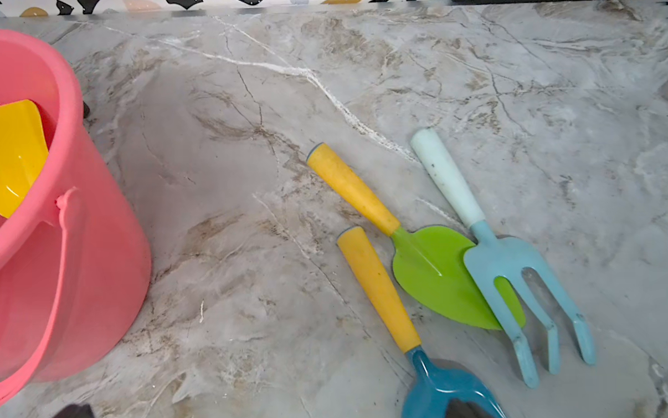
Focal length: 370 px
Query: Is the separation between the point at (309, 144) and the camera under 76 cm?
Result: Yes
Query: Quick one: depth of the green spade at (432, 270)? Reply in plain English.
Result: Close to 33.3 cm.
Query: What's the distance from my viewpoint to the pale rake at (513, 275)? Reply in plain English.
Result: 32.3 cm or so.
Query: How far apart are the green spade at (432, 270) and the pale rake at (513, 275) in real space, point to point? Reply in plain English.
Result: About 5.9 cm apart.
Query: Looking at this photo, what's the depth of the point at (448, 288)? Reply in plain English.
Result: Its depth is about 32.4 cm.
Query: How far off is the point at (189, 172) from whoever took this picture? Reply in plain English.
Result: Its depth is about 37.9 cm.
Query: Find the distance between the point at (667, 138) and the camera. Reply in plain English.
Result: I'd say 41.3 cm.
